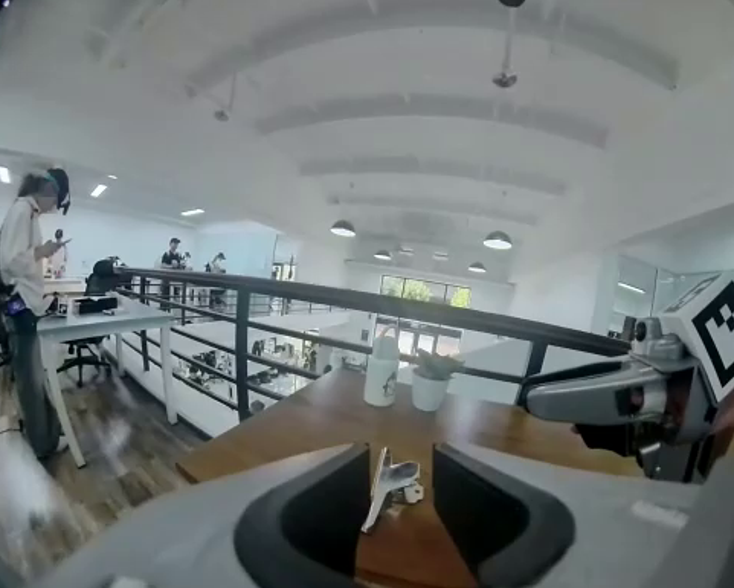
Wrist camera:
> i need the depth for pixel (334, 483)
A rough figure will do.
about 7 cm
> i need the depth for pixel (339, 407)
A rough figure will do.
about 53 cm
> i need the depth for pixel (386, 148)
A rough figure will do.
about 380 cm
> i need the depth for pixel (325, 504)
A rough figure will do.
about 6 cm
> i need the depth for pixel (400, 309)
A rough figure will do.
about 86 cm
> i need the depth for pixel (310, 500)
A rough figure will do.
about 6 cm
